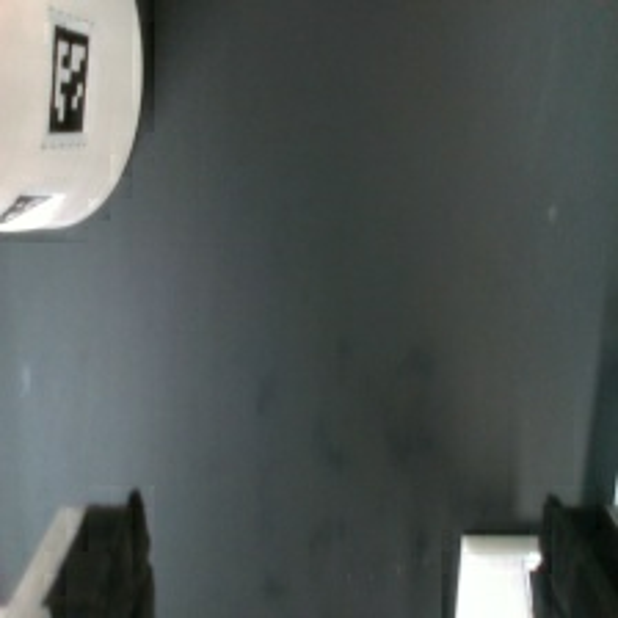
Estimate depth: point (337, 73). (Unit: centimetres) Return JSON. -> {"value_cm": 20.6}
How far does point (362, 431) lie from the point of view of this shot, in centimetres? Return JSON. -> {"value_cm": 23.3}
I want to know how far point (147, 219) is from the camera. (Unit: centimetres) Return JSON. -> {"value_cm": 20.9}
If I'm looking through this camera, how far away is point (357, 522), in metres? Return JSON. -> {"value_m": 0.240}
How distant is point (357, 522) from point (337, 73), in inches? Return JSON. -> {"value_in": 5.3}
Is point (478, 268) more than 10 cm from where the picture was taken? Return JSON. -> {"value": true}
